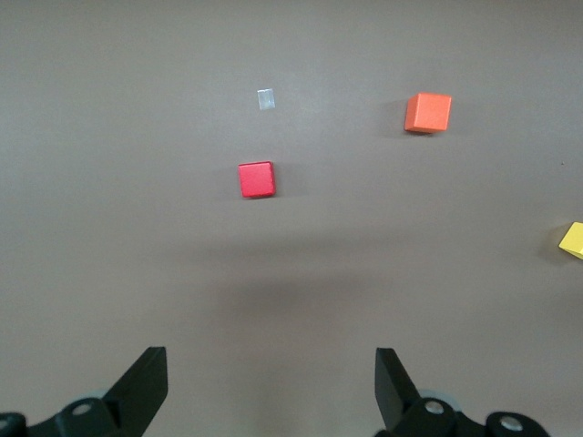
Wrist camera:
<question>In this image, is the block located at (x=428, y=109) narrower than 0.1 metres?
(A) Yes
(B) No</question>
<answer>A</answer>
